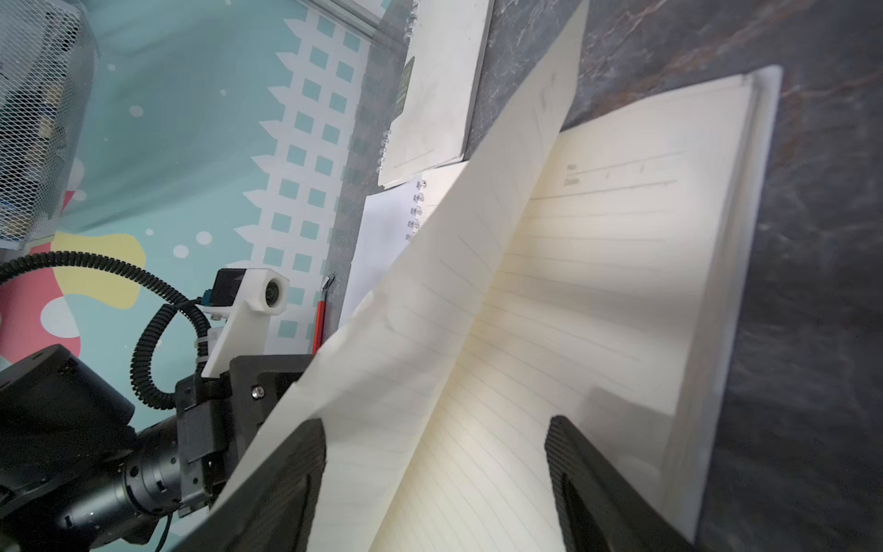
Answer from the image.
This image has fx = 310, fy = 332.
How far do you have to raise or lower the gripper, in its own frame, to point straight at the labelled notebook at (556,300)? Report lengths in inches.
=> Up 0.8 inches
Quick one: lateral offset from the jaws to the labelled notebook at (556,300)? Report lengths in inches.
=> Right 1.9 inches
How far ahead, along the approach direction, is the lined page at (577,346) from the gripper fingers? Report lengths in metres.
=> 0.028 metres
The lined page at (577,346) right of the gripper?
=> Yes
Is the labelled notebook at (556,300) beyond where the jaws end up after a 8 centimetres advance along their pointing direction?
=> No
